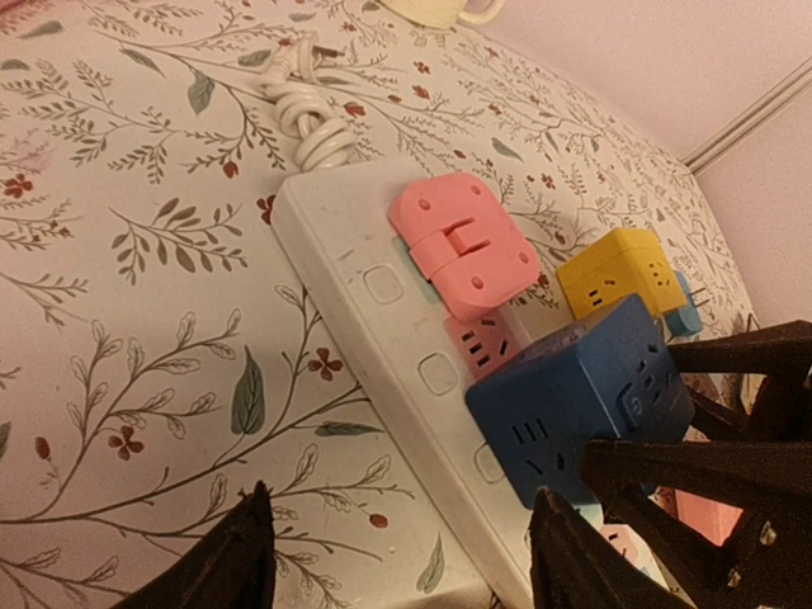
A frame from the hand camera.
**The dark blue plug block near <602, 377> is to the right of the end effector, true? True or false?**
true

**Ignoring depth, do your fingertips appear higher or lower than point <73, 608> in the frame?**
higher

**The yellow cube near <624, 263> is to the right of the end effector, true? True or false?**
true

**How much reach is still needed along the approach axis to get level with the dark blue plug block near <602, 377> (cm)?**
3.8 cm

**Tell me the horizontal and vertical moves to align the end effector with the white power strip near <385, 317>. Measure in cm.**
left by 0.7 cm; up by 0.9 cm

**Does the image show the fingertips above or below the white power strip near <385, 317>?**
below

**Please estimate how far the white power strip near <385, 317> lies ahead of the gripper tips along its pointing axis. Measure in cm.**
8.5 cm

